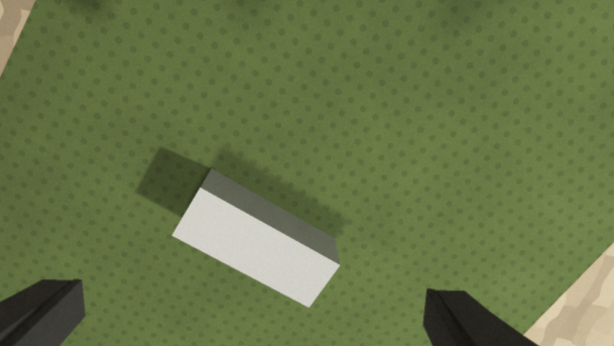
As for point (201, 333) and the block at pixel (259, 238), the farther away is point (201, 333).
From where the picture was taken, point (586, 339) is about 29.2 cm away.
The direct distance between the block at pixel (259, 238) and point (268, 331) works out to 8.8 cm.
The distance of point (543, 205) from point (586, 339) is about 10.6 cm.
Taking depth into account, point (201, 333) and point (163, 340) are 2.5 cm apart.
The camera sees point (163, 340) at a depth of 28.2 cm.
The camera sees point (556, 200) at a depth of 25.9 cm.
